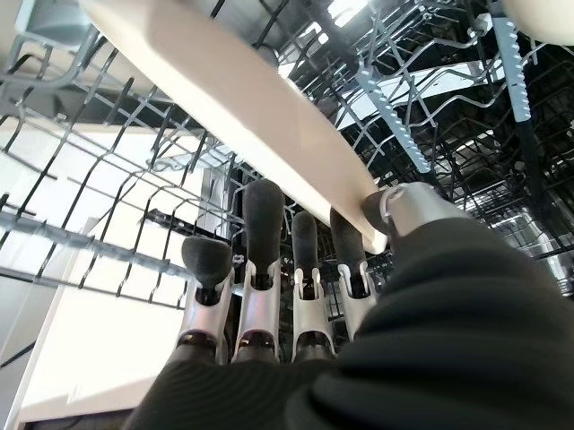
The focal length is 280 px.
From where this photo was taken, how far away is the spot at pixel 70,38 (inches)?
The camera is 7.6 in from the spot at pixel 70,38.
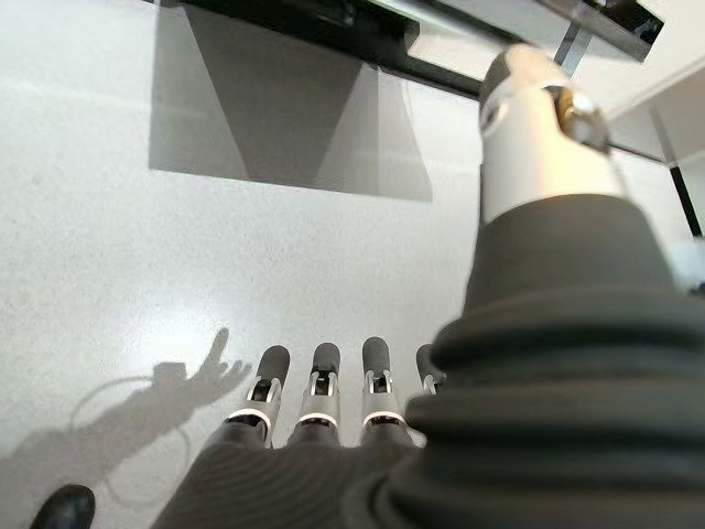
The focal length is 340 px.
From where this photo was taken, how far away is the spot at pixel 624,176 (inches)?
The camera is 51.1 in from the spot at pixel 624,176.
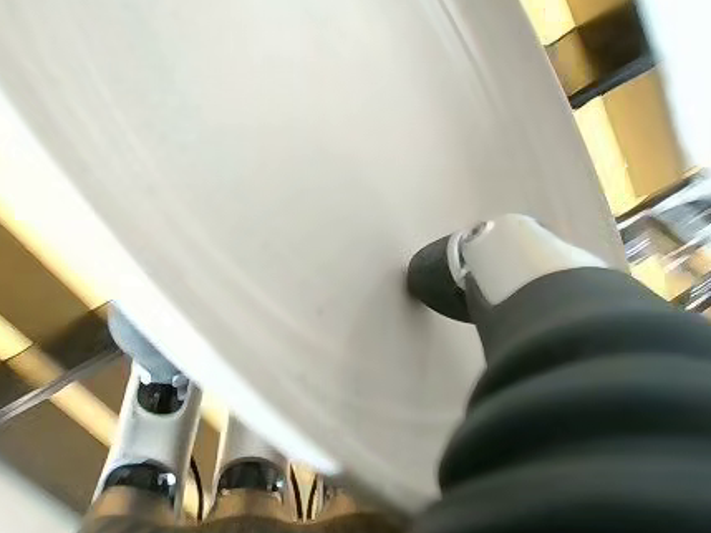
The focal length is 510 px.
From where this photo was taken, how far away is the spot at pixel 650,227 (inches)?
The camera is 17.6 in from the spot at pixel 650,227.
